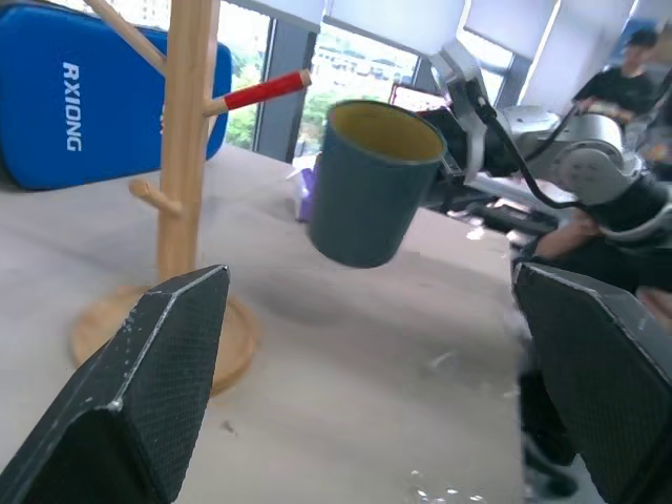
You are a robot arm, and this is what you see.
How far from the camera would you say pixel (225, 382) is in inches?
10.8 inches from the camera.

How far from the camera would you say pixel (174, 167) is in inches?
10.0 inches from the camera.

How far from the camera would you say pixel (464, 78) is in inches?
12.0 inches from the camera.

